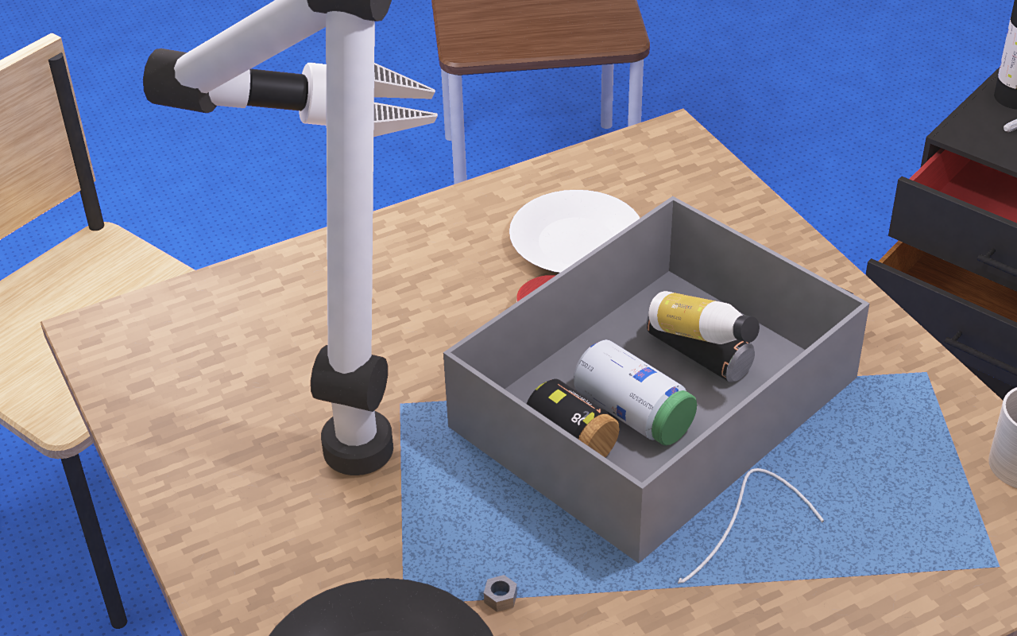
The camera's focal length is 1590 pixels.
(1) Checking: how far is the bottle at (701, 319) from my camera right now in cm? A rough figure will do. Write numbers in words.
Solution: One hundred eighty-four centimetres
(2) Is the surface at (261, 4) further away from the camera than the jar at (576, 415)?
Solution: Yes
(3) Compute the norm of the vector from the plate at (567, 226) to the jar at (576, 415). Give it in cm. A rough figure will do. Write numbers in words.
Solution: Forty-three centimetres
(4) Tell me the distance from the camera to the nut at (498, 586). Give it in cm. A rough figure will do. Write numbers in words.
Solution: One hundred sixty-nine centimetres
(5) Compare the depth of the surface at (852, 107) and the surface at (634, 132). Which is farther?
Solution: The surface at (852, 107)
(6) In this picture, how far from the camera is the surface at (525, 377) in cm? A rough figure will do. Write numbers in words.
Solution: One hundred ninety-four centimetres
